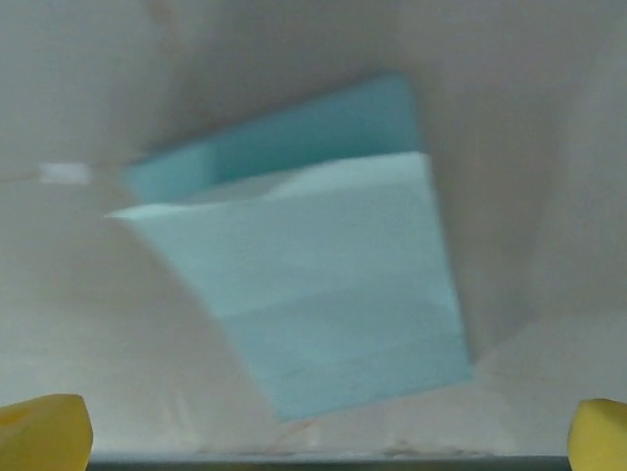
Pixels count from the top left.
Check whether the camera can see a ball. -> No.
